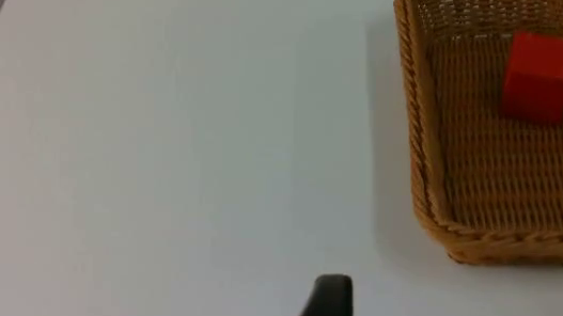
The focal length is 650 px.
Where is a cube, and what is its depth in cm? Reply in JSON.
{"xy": [540, 77], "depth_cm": 49.6}
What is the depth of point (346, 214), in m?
0.49
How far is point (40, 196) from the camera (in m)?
0.50
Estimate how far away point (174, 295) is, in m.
0.45
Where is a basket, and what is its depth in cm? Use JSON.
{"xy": [415, 140], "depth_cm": 45.4}
